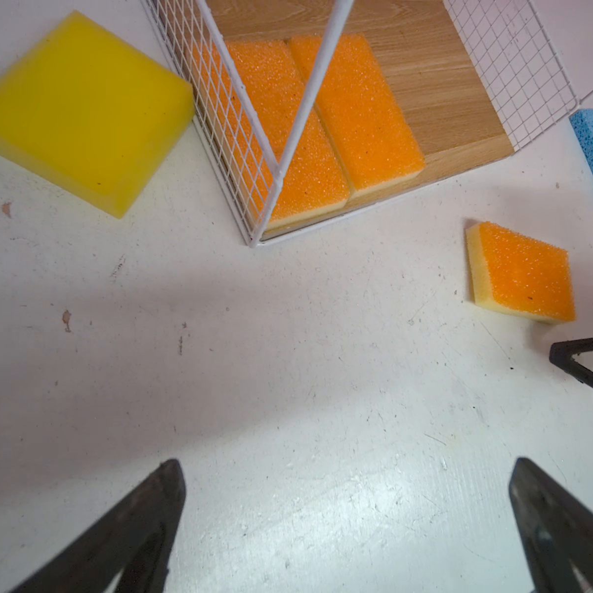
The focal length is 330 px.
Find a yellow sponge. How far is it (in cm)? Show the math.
Pixel: (87, 112)
Edges: (37, 173), (124, 42)
Apparent size = √((124 − 37)² + (173 − 42)²) = 157 px
Actual size ≈ 8.7 cm
Depth = focal length × actual size / apparent size = 330 × 8.7 / 157 = 18.3 cm
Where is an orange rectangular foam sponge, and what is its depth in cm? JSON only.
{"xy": [519, 266], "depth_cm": 29.9}
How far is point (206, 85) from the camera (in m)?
0.201
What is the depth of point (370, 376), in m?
0.239
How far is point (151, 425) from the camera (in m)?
0.180
